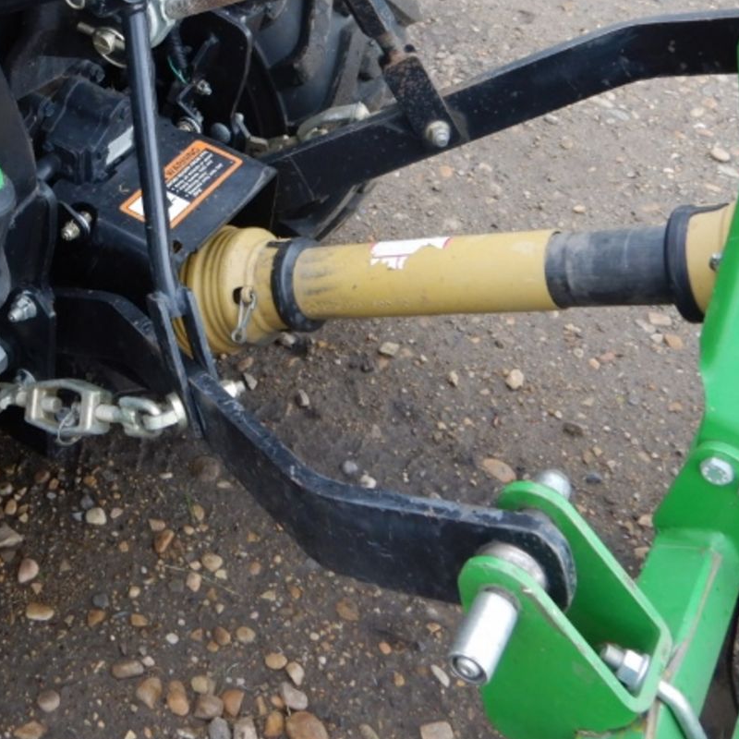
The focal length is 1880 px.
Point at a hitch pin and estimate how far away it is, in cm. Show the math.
Location: (498, 604)
Opposite edges: (465, 680), (559, 469)
Size in pixels = sqrt((559 - 465)^2 + (680 - 469)^2) = 231 px
Physical size: about 13.0 cm
Distance from the camera = focal length * physical size / size in pixels = 1880 * 13.0 / 231 = 105.8 cm
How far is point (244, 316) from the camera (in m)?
1.50
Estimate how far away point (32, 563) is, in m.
1.72
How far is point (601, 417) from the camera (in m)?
1.94
